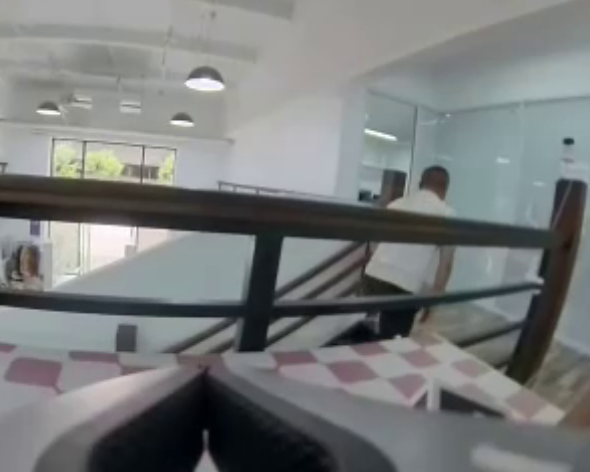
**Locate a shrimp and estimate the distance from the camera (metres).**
shrimp not found

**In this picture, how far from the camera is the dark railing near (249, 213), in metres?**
0.54m

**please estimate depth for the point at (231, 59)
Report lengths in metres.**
4.52m

